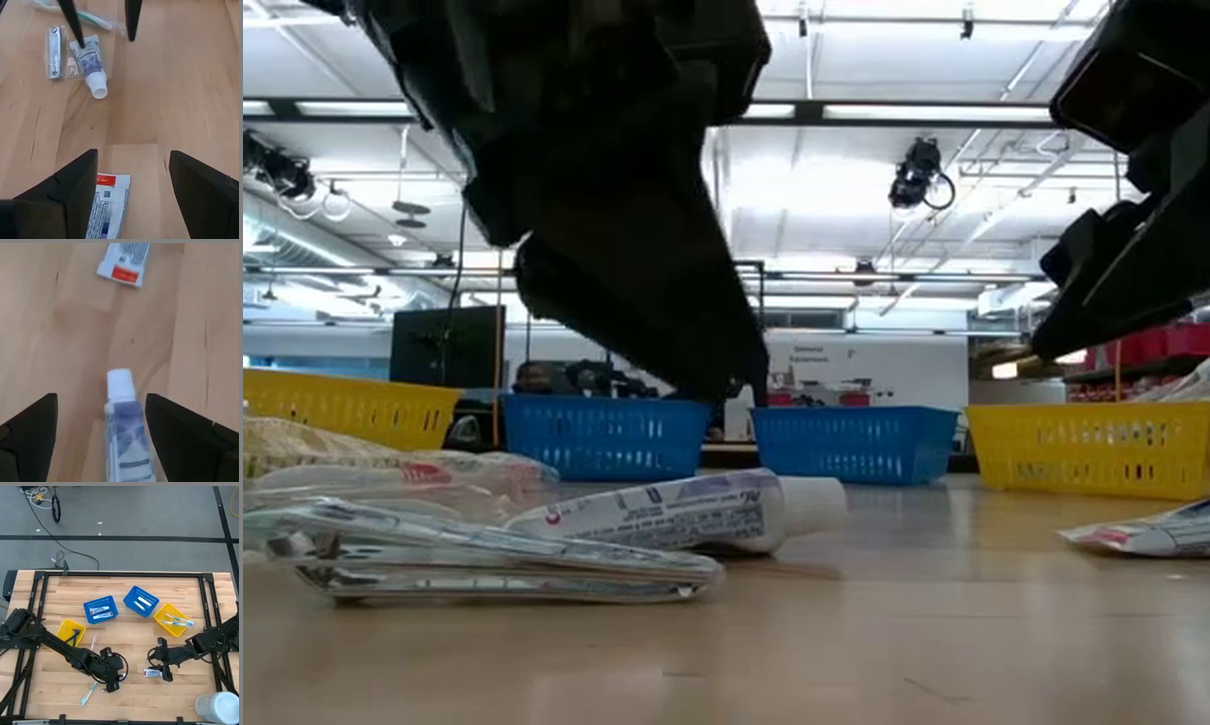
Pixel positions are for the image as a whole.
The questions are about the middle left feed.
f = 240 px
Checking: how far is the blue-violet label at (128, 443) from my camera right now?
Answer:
Roughly 0.13 m
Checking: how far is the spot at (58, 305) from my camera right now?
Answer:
Roughly 0.17 m
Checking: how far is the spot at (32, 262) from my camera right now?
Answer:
Roughly 0.18 m
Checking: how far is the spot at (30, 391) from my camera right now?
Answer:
Roughly 0.15 m
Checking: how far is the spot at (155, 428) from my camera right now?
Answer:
Roughly 0.10 m
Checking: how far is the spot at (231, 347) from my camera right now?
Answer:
Roughly 0.20 m
